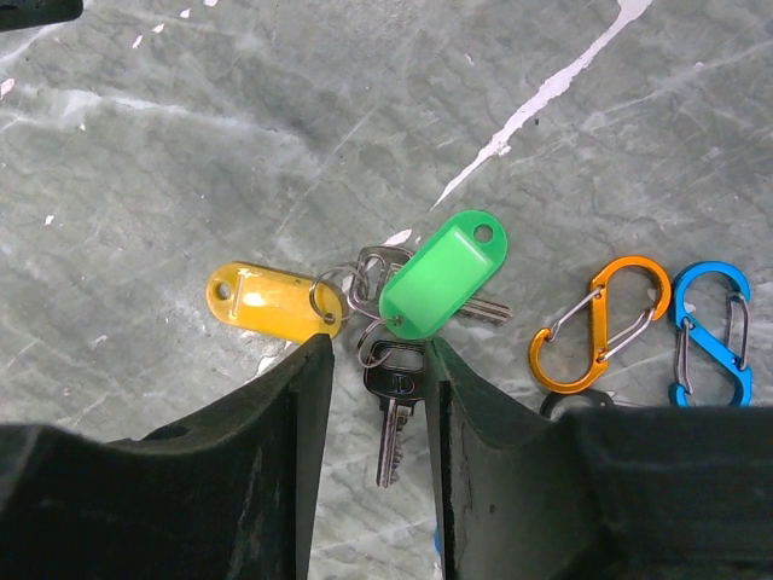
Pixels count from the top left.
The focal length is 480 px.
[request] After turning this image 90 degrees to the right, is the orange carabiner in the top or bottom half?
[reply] bottom
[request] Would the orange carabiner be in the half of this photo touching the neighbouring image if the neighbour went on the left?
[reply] no
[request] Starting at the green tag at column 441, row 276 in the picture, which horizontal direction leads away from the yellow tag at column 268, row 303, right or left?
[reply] right
